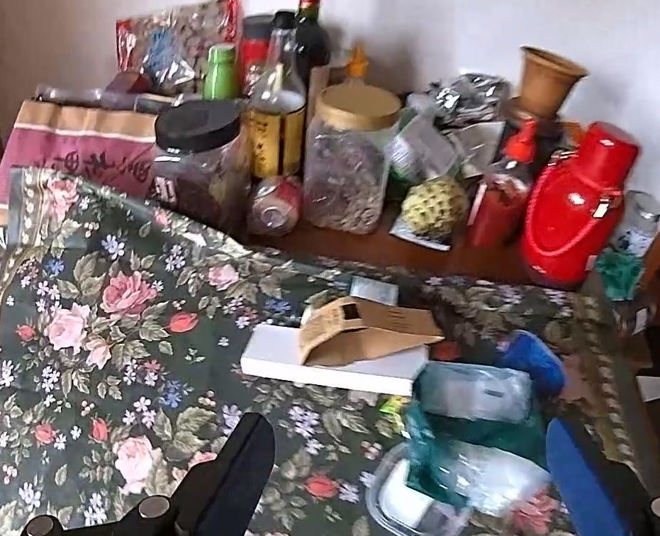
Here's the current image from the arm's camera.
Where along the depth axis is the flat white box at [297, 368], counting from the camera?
0.354 meters
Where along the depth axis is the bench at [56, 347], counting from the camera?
0.380 meters
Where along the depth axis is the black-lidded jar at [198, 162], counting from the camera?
0.410 meters
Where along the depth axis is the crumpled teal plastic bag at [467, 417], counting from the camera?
0.296 meters
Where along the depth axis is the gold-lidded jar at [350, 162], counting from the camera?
0.457 meters
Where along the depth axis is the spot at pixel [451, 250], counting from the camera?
0.513 meters
